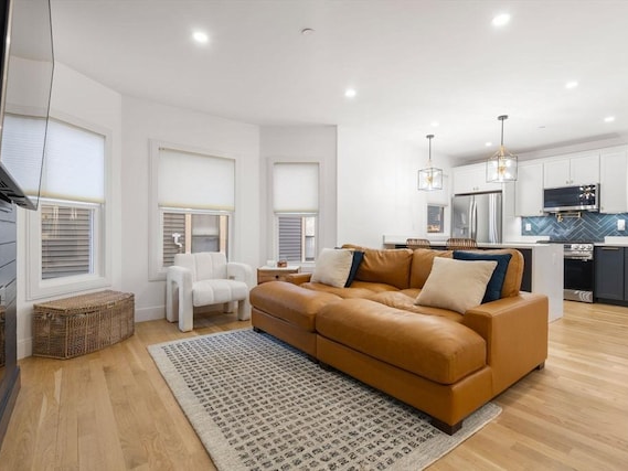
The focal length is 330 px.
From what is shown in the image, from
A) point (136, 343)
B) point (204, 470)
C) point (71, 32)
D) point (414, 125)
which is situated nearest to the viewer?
point (204, 470)

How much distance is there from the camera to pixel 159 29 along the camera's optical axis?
256 centimetres

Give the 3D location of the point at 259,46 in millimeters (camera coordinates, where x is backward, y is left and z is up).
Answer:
(-2783, 450, 1585)

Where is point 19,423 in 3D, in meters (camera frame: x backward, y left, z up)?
(-1.89, 1.64, -1.05)

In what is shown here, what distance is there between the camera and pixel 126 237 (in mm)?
3863

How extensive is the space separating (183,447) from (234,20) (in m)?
2.75

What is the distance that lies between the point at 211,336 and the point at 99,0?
2.85 metres

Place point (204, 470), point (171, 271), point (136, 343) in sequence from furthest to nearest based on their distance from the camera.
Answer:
1. point (171, 271)
2. point (136, 343)
3. point (204, 470)

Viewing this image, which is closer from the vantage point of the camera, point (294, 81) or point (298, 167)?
point (294, 81)

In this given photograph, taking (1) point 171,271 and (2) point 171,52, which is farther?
(1) point 171,271

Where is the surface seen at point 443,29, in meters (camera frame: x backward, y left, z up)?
(-2.48, -0.99, 1.57)

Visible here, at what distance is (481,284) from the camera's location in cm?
226

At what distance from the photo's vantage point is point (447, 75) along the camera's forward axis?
3.22 meters

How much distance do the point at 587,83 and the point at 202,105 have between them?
4.25 meters

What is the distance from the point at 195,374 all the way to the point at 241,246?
2.34 m

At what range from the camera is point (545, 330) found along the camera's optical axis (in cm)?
242

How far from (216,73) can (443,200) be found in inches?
193

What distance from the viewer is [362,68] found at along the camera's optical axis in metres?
3.13

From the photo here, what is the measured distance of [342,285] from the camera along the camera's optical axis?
3343 millimetres

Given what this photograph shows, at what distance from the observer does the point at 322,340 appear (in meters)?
2.51

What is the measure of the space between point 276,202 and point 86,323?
8.89ft

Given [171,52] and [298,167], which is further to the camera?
[298,167]

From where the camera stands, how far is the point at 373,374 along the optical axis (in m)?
2.06
